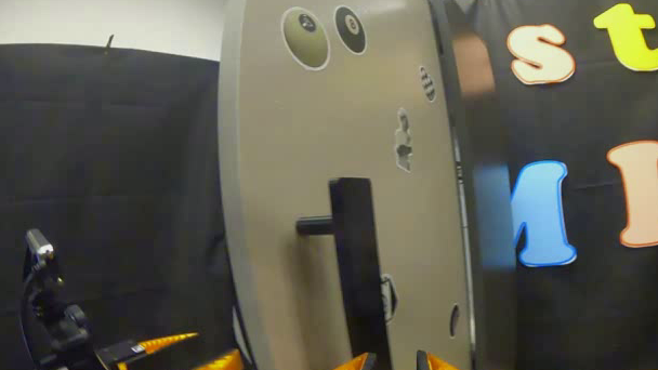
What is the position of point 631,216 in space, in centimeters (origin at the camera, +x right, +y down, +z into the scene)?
(71.5, 7.2, 59.0)

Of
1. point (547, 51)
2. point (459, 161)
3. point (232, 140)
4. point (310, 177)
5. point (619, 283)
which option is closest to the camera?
point (232, 140)

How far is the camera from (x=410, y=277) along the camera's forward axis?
0.248 metres

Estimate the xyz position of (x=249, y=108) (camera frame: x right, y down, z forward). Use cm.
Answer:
(-3.4, -3.6, 13.8)

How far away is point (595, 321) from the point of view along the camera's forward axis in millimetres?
599

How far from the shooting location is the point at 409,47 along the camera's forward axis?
333 mm

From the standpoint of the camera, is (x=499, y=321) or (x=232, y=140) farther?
(x=499, y=321)

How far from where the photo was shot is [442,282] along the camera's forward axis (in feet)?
1.015

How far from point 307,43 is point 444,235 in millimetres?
249

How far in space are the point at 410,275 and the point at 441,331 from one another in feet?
0.323

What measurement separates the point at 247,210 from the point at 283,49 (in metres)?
0.093

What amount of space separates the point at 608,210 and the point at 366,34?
767 mm

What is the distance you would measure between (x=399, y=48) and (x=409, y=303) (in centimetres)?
26.3

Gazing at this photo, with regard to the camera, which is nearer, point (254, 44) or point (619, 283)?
point (254, 44)

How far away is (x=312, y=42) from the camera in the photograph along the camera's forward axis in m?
0.183

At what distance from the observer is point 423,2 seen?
1.408 feet

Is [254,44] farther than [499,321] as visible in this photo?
No

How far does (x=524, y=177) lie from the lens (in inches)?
29.41

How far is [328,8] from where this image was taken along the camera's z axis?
0.205 meters

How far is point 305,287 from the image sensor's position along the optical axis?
0.479 ft

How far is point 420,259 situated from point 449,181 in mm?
146

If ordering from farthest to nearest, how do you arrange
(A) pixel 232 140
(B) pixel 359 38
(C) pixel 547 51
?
1. (C) pixel 547 51
2. (B) pixel 359 38
3. (A) pixel 232 140

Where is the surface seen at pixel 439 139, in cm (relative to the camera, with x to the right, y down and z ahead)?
(12.2, -6.0, 36.8)
